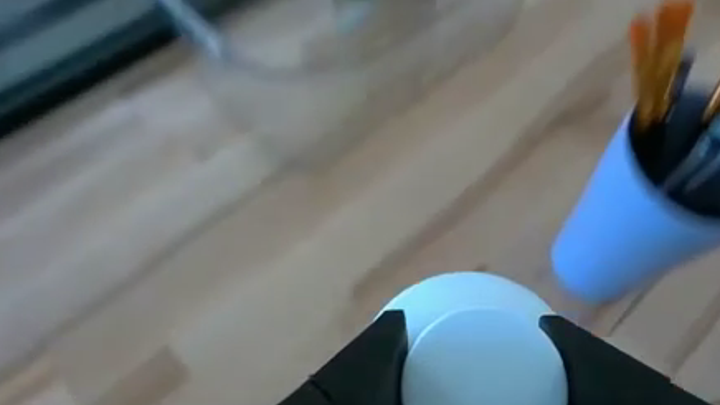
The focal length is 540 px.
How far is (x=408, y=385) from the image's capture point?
8.9 centimetres

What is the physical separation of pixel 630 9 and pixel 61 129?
440mm

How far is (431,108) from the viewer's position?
1.280ft

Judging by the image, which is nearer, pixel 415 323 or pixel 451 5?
pixel 415 323

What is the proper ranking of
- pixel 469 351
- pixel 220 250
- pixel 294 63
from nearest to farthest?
pixel 469 351 < pixel 220 250 < pixel 294 63

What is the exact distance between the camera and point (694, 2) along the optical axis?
439 mm

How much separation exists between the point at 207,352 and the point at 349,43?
24.4cm

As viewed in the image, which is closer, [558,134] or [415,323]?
[415,323]

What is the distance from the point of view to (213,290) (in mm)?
327

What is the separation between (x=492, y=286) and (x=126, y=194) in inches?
11.97

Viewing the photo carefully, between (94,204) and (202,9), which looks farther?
(202,9)

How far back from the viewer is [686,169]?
0.234m

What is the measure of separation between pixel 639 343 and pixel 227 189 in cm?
27.8

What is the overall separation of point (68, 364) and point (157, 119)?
0.545ft

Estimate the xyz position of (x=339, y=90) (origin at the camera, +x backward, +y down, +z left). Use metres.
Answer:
(-0.396, -0.080, 0.013)

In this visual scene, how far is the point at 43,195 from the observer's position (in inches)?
14.12

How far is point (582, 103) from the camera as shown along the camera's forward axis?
39.1 centimetres

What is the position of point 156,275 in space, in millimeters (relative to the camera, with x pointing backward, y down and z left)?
(-332, 44, 120)

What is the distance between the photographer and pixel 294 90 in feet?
1.301

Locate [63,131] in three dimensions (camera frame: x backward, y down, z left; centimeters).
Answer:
(-38.1, -4.6, 19.4)

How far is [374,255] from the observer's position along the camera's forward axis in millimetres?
336

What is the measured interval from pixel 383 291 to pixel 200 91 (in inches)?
7.68

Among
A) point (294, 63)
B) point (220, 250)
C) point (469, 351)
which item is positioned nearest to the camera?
point (469, 351)
